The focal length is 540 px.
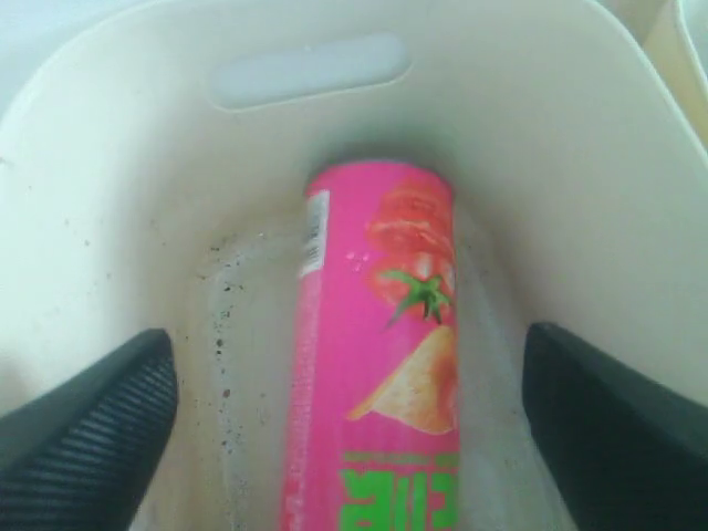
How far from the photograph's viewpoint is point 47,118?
0.17 m

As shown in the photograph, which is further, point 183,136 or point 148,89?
point 183,136

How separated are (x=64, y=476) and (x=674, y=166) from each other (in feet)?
0.51

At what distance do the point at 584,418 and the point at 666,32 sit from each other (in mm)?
142

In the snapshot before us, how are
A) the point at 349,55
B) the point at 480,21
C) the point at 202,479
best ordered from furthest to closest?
the point at 202,479, the point at 349,55, the point at 480,21

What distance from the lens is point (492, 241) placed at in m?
0.27

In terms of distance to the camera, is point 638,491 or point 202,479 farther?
point 202,479

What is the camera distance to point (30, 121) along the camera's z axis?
0.17 meters

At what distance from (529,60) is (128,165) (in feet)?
0.48

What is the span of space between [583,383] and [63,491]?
0.259ft

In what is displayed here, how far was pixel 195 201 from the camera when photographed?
0.815ft

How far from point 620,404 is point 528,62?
13.1cm

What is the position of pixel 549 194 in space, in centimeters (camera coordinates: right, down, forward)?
(7.2, -1.7, 20.1)

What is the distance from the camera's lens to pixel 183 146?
0.22 meters

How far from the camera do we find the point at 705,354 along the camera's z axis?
0.14m

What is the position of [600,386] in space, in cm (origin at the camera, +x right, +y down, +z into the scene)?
(4.0, 2.4, 9.0)

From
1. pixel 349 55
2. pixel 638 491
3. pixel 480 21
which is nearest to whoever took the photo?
pixel 638 491

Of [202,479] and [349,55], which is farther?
[202,479]

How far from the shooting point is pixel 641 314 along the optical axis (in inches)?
6.43

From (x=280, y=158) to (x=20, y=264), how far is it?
0.12 m

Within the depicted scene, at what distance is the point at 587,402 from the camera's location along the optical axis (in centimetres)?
8.8

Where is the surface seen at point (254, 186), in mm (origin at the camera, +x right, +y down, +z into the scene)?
(-47, -26, 263)

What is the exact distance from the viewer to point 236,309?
272mm
